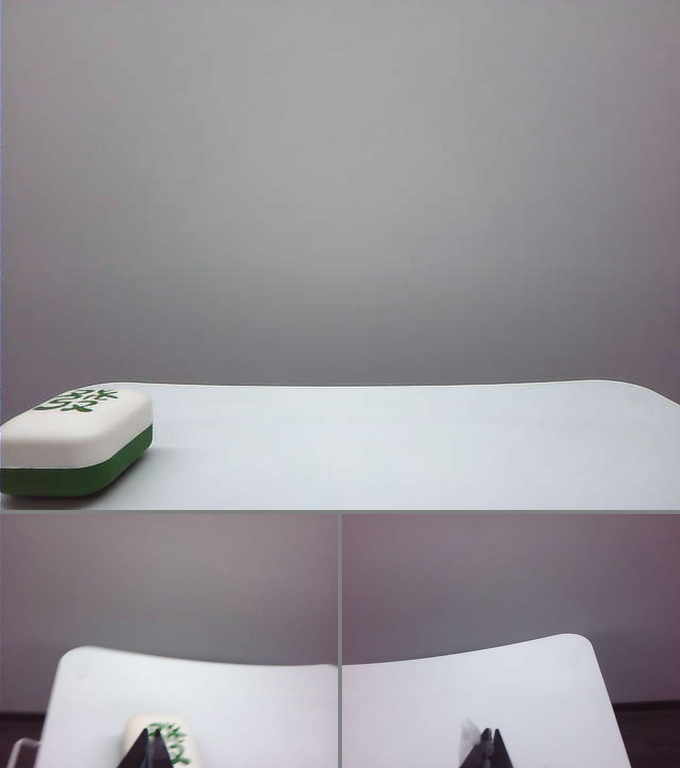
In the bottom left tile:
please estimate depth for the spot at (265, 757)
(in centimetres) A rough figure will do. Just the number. 36
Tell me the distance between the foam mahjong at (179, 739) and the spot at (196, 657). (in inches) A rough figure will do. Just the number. 27
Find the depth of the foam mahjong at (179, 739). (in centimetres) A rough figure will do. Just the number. 28
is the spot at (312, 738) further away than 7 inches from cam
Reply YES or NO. YES.
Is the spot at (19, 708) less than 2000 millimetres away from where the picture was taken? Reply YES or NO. YES.
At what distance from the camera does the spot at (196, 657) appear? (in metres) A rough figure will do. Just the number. 0.96
